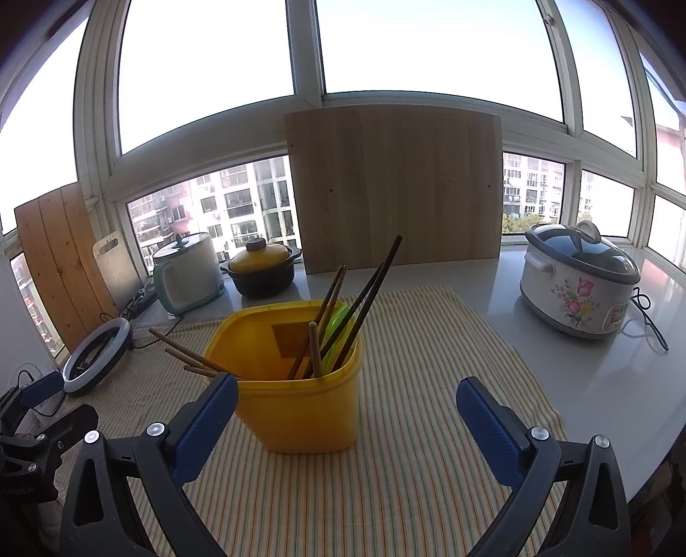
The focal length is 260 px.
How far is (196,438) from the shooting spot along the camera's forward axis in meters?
0.065

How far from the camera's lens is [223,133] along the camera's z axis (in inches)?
20.73

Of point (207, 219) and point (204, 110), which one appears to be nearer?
point (204, 110)

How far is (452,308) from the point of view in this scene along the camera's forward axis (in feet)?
1.569

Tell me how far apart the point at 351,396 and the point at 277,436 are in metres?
0.097

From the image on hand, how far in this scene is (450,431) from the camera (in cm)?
26.9

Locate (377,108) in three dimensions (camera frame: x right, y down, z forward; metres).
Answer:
(0.075, -0.442, 0.498)

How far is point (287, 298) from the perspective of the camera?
1.929 ft

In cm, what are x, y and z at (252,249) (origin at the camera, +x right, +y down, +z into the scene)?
(-21.3, -11.2, 57.9)

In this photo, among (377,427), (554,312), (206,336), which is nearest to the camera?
(377,427)

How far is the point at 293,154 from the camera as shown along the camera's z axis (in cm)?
54.7

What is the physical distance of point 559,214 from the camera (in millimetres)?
729

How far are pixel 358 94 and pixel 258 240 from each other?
0.465 m

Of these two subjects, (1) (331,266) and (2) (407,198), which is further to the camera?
(1) (331,266)

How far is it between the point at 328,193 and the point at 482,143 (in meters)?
0.427

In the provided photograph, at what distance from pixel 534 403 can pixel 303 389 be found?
0.314 meters

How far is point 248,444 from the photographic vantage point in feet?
0.912

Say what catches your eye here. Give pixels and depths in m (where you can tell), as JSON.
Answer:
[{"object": "striped cloth", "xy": [407, 471], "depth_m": 0.234}, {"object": "floral slow cooker", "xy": [579, 283]}, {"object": "green utensil", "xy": [338, 314], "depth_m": 0.264}, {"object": "yellow plastic tub", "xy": [296, 407], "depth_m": 0.199}]
